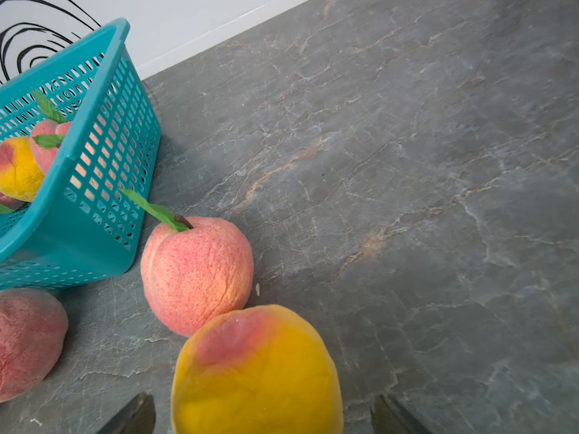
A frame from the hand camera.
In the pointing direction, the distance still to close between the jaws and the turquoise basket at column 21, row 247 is 7 centimetres.
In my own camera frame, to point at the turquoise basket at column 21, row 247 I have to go up.
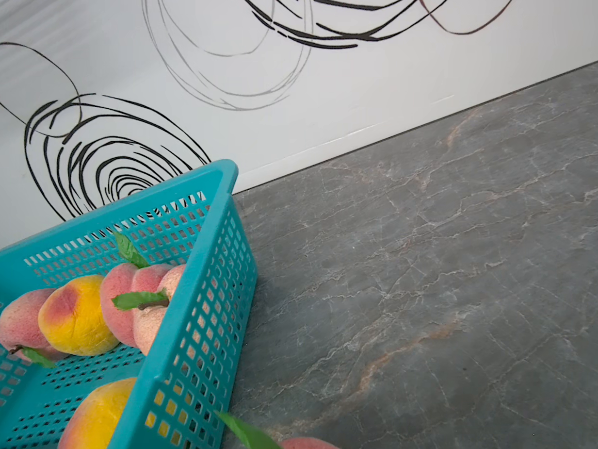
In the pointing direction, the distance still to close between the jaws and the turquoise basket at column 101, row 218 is 26 centimetres.
